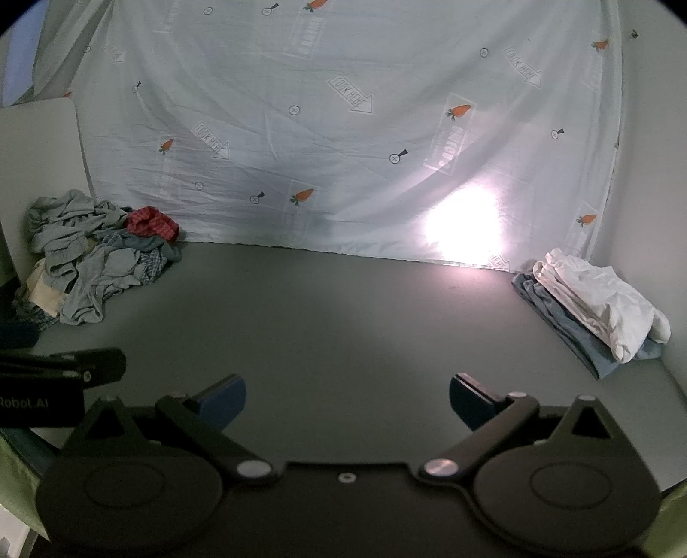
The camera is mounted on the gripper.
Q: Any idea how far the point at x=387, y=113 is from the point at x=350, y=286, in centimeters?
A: I'd say 44.2 centimeters.
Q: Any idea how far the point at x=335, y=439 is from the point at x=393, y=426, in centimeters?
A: I'd say 8.1 centimeters.
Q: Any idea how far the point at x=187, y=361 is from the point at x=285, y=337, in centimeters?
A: I'd say 18.1 centimeters.
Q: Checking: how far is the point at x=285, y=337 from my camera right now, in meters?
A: 0.569 meters.
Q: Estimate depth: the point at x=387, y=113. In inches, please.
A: Maybe 27.9 inches.
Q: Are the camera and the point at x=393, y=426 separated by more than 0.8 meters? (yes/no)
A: No
